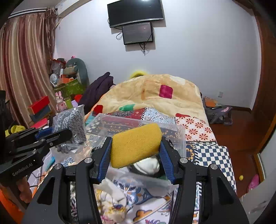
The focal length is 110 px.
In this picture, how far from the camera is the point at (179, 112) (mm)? It's roughly 534 millimetres from the lens.
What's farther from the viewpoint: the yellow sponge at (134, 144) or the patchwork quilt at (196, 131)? the patchwork quilt
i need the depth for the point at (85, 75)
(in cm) Around 155.8 centimetres.
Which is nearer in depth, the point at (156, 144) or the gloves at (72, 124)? The closer one is the point at (156, 144).
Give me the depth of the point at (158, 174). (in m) Somewhere near 0.178 metres.
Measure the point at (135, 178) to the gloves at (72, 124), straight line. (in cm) roughly 13.9 centimetres
